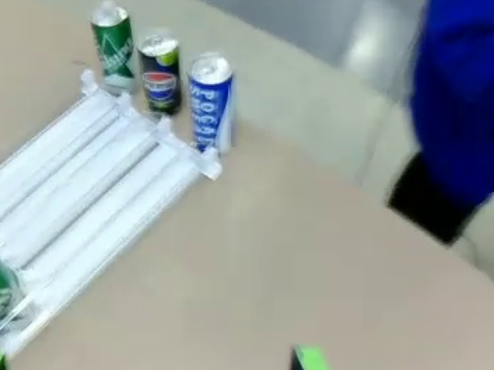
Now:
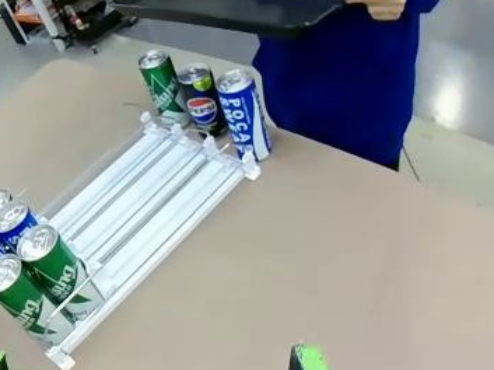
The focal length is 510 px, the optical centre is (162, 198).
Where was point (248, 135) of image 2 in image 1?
[213, 129]
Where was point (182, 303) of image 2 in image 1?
[128, 324]
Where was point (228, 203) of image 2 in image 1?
[183, 204]
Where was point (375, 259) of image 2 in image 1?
[342, 298]
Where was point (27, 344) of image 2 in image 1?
out of view
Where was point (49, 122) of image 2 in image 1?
out of view
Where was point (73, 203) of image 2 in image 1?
out of view
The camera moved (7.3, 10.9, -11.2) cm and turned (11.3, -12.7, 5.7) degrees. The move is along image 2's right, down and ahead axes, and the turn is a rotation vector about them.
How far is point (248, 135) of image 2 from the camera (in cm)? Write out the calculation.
In image 1: (213, 129)
Lens distortion: small
Without the rotation = (213, 129) rotated by (-11.3, 12.7, -5.7) degrees = (329, 219)
Disparity in y = 219 − 135 = 84 px
Pixels from centre = 219 − 198 = 21 px
Depth = (focal length × move down − pixels from centre × move ahead) ÷ disparity = (510 × 10.9 − 21 × (-11.2)) ÷ 84 = (5559 − (-235.2)) ÷ 84 = 5794.2 ÷ 84 = 69.0 cm
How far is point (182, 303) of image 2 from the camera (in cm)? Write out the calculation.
In image 1: (128, 324)
Lens distortion: small
Without the rotation = (128, 324) rotated by (-11.3, 12.7, -5.7) degrees = (263, 438)
Disparity in y = 438 − 303 = 135 px
Pixels from centre = 438 − 198 = 240 px
Depth = (focal length × move down − pixels from centre × move ahead) ÷ disparity = (510 × 10.9 − 240 × (-11.2)) ÷ 135 = (5559 − (-2688)) ÷ 135 = 8247 ÷ 135 = 61.1 cm
